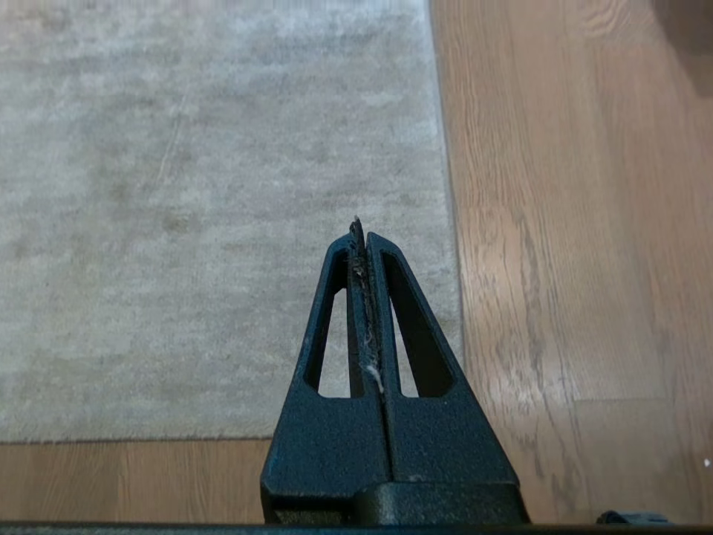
Prompt: camera to pixel (x=226, y=169) distance pls
Give it in metres.
Response: Close to 0.786 m.

Prompt: For this image, determine the depth of pixel (x=671, y=154). Give it in metres.
Response: Roughly 0.813 m.

Prompt: Please report how much more distance separates the camera from pixel (x=186, y=92) than from pixel (x=238, y=416). Give it in metres.
Response: Roughly 0.169 m farther from the camera.

Prompt: Pixel (x=186, y=92) to pixel (x=402, y=150), how far? Give it in metres.
Response: About 0.394 m.

Prompt: distance from camera to pixel (x=41, y=68)? Give it in metres.
Response: Close to 0.844 m.

Prompt: Can you tell how far pixel (x=653, y=373) is from the camera? Give it in metres.
Response: 0.701 m, roughly.

Prompt: the depth at pixel (x=402, y=150)? Give it in metres.
Response: Close to 0.801 m.

